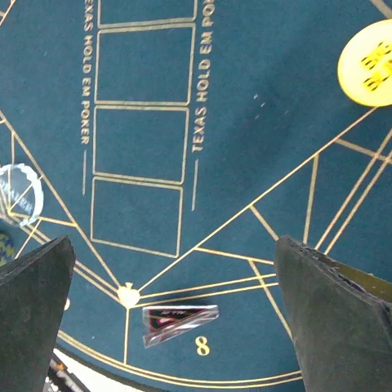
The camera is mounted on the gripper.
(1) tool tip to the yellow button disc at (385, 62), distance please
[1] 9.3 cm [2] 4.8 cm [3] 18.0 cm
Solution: 3
